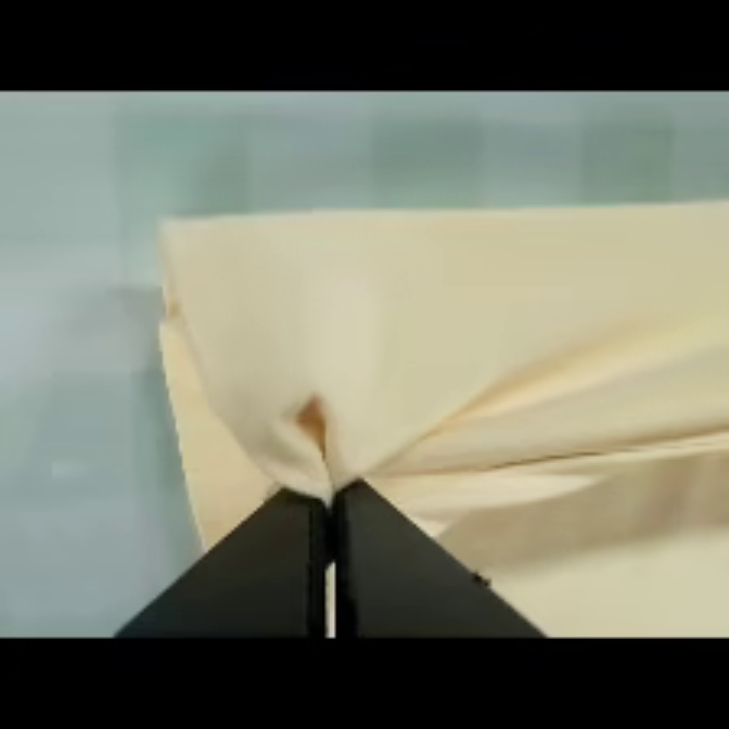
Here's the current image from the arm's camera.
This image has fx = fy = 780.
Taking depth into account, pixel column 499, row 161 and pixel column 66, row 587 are nineteen centimetres apart.
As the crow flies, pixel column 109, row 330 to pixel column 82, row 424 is three centimetres.
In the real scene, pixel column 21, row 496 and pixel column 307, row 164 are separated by thirteen centimetres, point to point.
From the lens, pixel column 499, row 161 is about twenty-six centimetres away.
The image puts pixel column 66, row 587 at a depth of twenty-four centimetres.
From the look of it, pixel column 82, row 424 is twenty-three centimetres from the camera.
